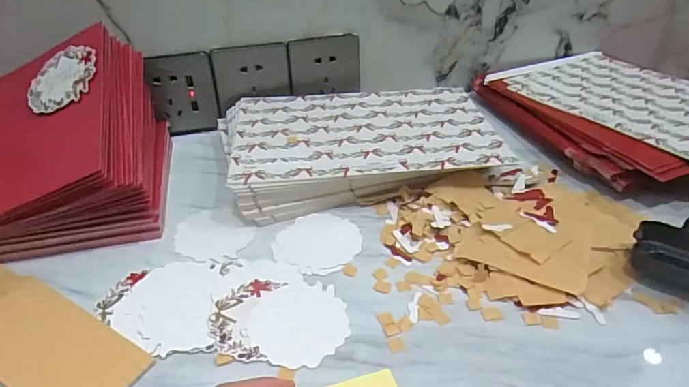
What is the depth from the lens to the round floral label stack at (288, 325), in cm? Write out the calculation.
Edge pixels: (214, 344), (348, 317)
True size across the line of sight ≈ 9.6 cm
Size in the image = √((348 - 214)² + (344 - 317)²) = 137 px
Focal length ≈ 470 px
Depth = focal length × true size / size in the image = 470 × 9.6 / 137 = 32.9 cm
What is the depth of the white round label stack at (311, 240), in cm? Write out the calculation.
Edge pixels: (271, 244), (362, 244)
True size across the line of sight ≈ 7.8 cm
Size in the image = 362 - 271 = 91 px
Depth = focal length × true size / size in the image = 470 × 7.8 / 91 = 40.3 cm
